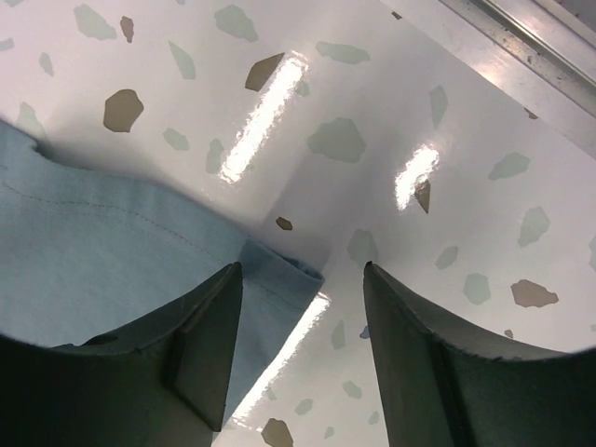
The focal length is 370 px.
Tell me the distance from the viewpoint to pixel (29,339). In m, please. 0.179
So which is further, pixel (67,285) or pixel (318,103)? pixel (67,285)
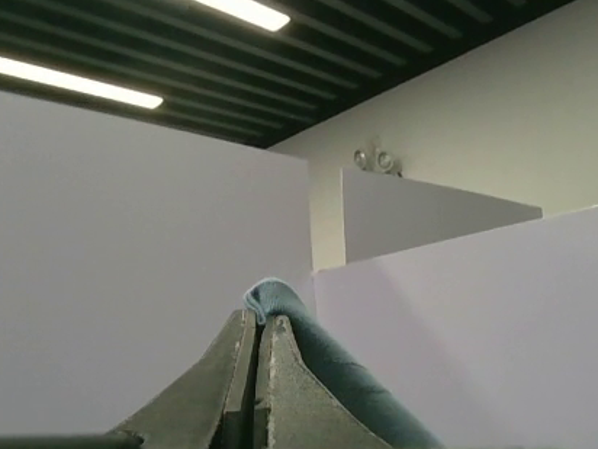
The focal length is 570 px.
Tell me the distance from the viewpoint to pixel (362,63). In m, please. 2.726
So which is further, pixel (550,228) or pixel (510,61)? pixel (510,61)
